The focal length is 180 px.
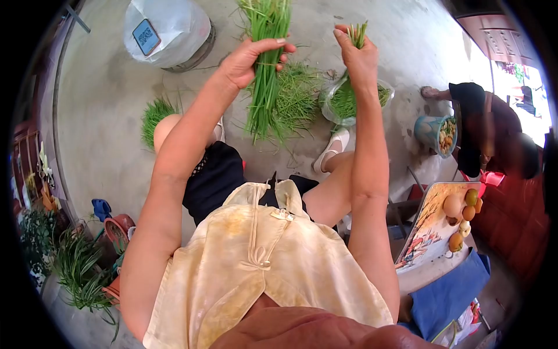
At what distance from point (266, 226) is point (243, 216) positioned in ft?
0.160

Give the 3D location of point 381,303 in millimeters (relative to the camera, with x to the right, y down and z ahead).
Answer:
(125, 166, 151)

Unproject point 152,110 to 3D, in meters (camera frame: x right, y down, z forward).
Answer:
(-0.635, -0.299, 0.674)

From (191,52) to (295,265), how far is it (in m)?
0.752

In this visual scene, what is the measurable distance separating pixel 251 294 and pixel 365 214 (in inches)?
9.59

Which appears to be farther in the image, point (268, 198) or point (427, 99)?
point (427, 99)

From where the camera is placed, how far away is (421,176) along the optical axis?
0.949 m

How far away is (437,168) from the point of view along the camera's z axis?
0.934 meters

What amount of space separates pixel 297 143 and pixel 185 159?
0.600 m

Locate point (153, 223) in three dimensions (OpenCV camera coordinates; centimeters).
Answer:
(-18.7, 7.7, 20.2)

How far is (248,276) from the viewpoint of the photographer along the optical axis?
0.192 m

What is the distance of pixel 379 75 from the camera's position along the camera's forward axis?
28.22 inches

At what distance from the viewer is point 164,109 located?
0.687 metres

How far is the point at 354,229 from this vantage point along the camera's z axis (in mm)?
304

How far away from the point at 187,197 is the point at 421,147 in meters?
1.260

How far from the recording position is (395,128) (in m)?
0.855

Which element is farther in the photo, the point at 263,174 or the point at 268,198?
the point at 263,174

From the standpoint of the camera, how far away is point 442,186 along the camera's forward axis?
0.386m

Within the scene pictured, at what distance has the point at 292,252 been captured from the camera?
23.6 centimetres

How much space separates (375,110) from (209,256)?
33.2 cm
